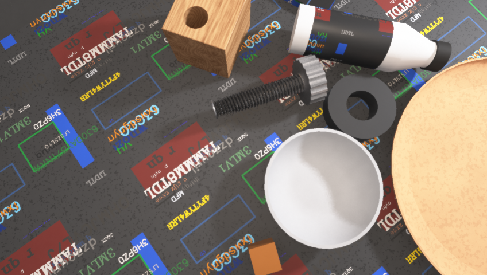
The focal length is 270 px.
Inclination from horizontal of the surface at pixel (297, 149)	47 deg
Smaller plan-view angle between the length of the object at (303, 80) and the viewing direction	71 deg
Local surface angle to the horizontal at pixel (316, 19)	4 deg
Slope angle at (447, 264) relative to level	23 deg
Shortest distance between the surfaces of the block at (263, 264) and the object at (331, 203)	0.015 m
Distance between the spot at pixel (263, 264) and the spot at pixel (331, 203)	0.090 m
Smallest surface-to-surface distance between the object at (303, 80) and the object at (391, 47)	0.004 m
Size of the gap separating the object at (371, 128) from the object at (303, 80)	0.005 m
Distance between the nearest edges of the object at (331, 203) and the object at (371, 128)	0.008 m
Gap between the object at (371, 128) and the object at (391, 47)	0.008 m
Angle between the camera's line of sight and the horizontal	79 deg
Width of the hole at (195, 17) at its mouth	0.023 m
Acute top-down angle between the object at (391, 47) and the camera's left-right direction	12 deg
